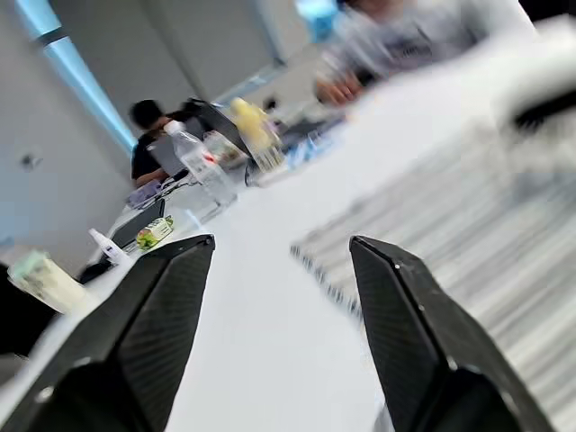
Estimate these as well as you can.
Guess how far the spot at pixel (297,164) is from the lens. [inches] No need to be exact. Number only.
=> 30
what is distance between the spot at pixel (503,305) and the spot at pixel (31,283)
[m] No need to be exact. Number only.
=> 0.87
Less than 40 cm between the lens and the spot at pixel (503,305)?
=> yep
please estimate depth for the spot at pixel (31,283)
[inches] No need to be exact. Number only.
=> 25
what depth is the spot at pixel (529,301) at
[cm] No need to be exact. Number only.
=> 20
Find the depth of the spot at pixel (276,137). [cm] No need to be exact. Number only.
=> 74
